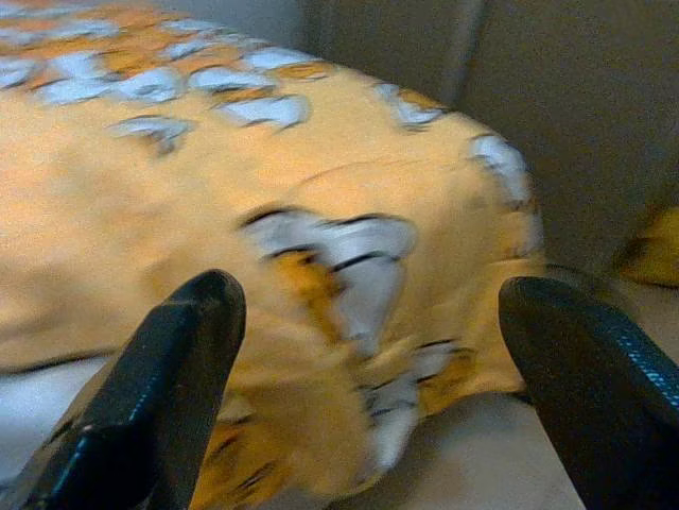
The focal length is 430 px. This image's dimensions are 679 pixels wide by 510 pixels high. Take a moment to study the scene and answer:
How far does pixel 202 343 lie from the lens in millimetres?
74

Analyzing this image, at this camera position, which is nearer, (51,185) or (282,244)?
(51,185)

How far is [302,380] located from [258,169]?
22.3cm

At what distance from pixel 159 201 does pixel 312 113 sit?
34.9 centimetres

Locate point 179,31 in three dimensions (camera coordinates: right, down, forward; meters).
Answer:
(-0.366, -0.507, 0.986)

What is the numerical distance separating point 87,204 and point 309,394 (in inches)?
8.69

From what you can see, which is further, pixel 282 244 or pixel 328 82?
pixel 328 82

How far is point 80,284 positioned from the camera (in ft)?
0.895

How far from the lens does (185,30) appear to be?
100.3cm

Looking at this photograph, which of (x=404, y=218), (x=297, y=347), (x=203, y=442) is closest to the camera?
(x=203, y=442)

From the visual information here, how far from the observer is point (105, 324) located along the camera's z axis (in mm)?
279

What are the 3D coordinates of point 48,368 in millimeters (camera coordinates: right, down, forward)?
(-182, 72, 270)

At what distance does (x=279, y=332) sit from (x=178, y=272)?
3.39 inches

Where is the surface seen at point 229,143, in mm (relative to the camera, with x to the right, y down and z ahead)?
(-126, -124, 493)

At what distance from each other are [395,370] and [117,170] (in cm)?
36.9

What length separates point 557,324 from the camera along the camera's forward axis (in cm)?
8.1

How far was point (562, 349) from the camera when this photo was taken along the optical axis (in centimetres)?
8.0

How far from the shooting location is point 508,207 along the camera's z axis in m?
0.616

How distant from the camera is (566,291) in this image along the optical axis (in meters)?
0.086

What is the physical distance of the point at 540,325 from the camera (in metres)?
0.087

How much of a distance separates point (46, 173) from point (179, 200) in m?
0.087

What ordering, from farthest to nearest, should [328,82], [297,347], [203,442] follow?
[328,82] → [297,347] → [203,442]

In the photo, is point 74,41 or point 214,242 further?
point 74,41
